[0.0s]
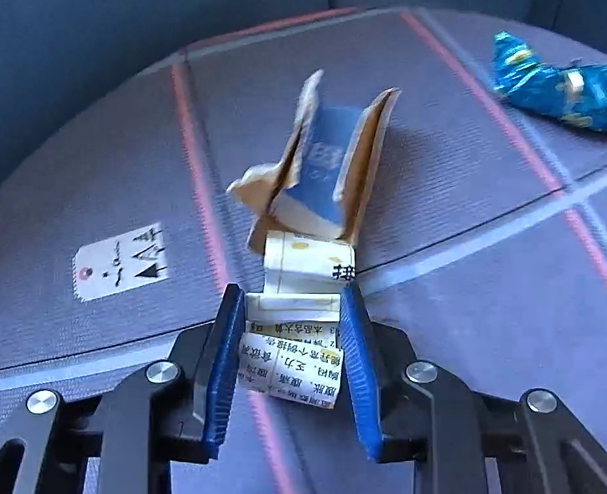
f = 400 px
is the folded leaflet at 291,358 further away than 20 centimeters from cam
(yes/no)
No.
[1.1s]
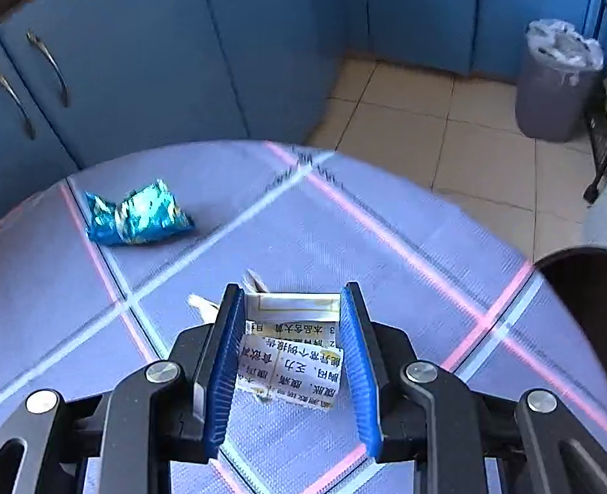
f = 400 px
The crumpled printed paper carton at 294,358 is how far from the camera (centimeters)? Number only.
12.7
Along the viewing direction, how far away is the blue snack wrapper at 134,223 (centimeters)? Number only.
25.7
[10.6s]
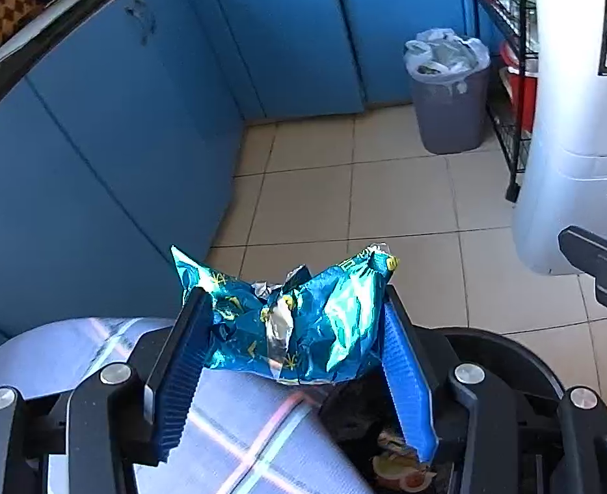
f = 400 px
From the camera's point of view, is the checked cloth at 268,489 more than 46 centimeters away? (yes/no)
No.
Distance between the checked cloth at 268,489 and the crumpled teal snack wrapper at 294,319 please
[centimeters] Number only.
17.7
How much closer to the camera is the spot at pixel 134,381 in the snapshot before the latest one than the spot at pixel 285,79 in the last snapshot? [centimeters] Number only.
121.7
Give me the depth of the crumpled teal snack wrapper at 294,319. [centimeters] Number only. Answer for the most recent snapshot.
11.5
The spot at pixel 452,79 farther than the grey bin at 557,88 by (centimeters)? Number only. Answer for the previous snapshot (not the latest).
38.8
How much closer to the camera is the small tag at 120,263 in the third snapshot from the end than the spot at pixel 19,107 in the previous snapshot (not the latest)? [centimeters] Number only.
18.8
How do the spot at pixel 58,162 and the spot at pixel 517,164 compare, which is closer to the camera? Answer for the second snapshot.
spot at pixel 58,162
